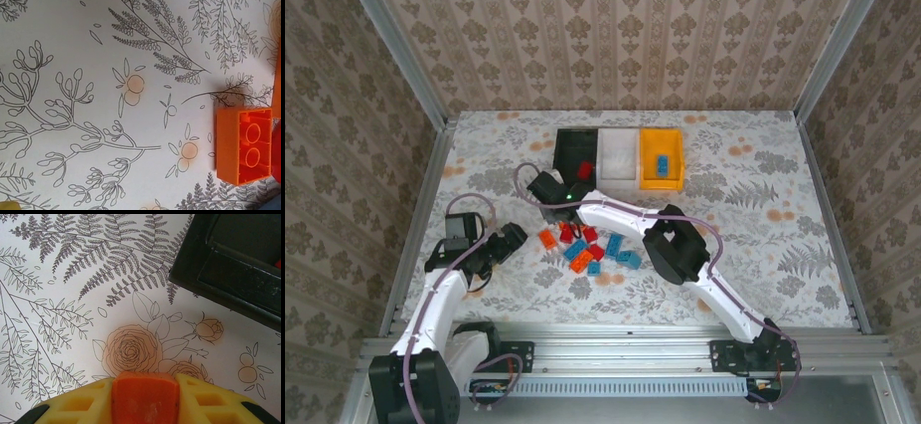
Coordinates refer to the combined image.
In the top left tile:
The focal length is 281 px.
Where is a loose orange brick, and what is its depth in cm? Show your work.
Position in the image: (243, 145)
Opposite edges: (215, 146), (271, 146)
Apparent size = 271 − 215 = 56 px
Physical size ≈ 3.7 cm
Distance from the camera = focal length × physical size / apparent size = 281 × 3.7 / 56 = 18.6 cm
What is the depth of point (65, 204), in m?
0.145
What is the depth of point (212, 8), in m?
0.181
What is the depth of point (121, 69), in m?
0.153
